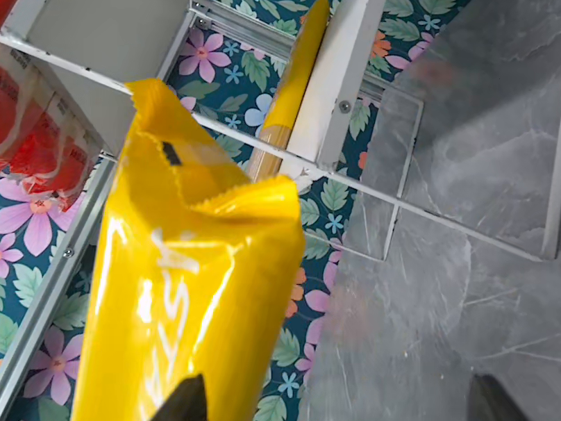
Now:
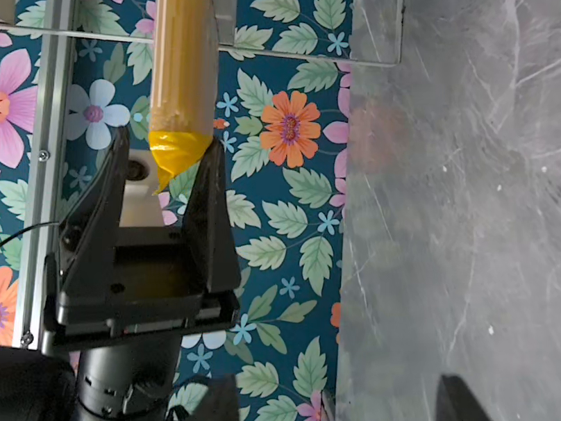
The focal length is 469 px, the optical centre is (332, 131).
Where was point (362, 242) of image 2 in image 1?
[318, 410]
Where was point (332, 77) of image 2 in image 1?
[324, 250]
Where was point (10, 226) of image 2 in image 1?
[11, 308]
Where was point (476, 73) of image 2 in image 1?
[439, 288]
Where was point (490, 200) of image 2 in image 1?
[434, 385]
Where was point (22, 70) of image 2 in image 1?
hidden
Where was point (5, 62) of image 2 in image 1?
hidden
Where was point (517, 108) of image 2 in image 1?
[461, 321]
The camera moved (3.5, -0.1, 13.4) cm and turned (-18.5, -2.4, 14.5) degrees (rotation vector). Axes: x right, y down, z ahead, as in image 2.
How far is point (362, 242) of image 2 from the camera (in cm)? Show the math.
In image 1: (318, 410)
Lens distortion: small, but non-square pixels can throw off triangulation
Estimated depth ~ 52.2 cm
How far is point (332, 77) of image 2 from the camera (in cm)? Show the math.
In image 1: (324, 250)
Lens distortion: small, but non-square pixels can throw off triangulation
Estimated depth ~ 70.7 cm
